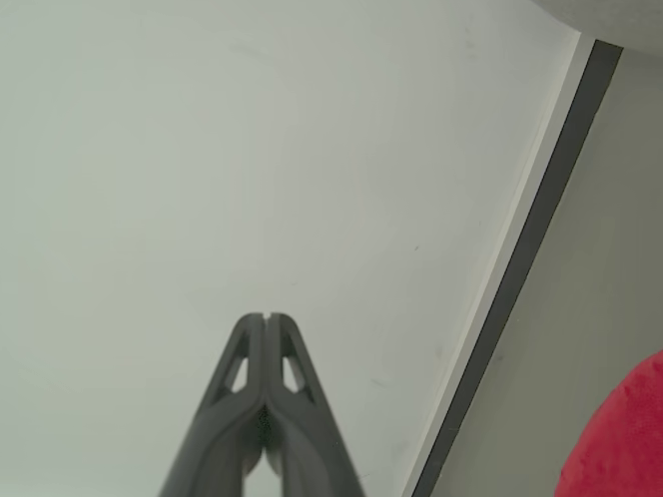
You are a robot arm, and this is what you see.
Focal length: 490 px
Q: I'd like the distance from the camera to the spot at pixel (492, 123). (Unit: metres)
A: That's 0.713 m.
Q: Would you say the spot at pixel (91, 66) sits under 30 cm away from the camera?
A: no
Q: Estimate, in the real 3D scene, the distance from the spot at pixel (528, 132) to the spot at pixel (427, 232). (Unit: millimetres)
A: I get 190 mm.
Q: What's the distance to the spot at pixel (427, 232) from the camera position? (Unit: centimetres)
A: 77.4 cm from the camera.
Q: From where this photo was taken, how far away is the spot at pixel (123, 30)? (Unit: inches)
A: About 22.6 in from the camera.
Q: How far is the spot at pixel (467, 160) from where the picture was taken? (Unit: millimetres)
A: Depth: 731 mm.
